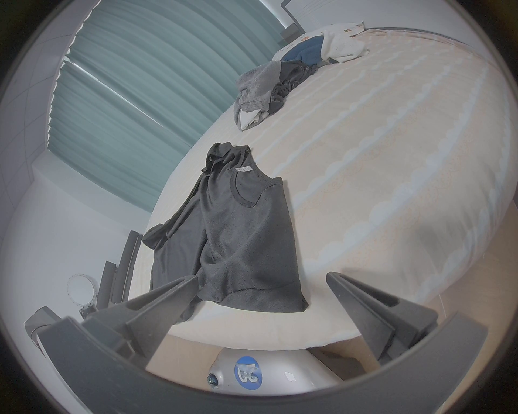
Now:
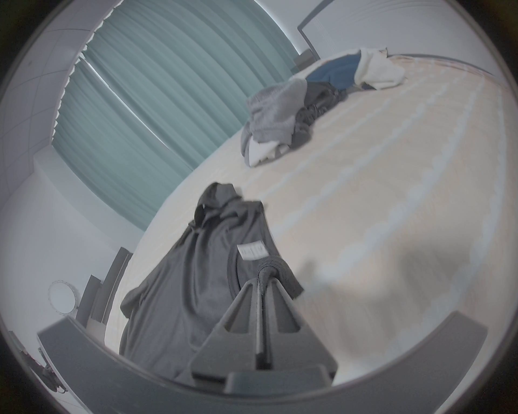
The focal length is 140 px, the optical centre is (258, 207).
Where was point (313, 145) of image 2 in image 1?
[283, 109]
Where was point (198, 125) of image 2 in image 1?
[192, 103]
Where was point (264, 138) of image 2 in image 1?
[249, 108]
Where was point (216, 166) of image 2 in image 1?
[214, 137]
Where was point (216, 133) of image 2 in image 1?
[211, 110]
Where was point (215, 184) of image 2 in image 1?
[218, 144]
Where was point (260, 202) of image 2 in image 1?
[247, 146]
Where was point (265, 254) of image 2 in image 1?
[251, 169]
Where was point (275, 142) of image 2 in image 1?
[257, 110]
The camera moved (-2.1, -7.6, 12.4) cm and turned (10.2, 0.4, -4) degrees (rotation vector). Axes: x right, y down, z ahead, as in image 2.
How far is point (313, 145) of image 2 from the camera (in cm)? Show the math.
Match in image 1: (283, 109)
Lens distortion: too large to triangulate
Depth ~ 23.0 cm
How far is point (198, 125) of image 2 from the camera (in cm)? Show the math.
Match in image 1: (192, 103)
Lens distortion: too large to triangulate
Depth ~ 126.5 cm
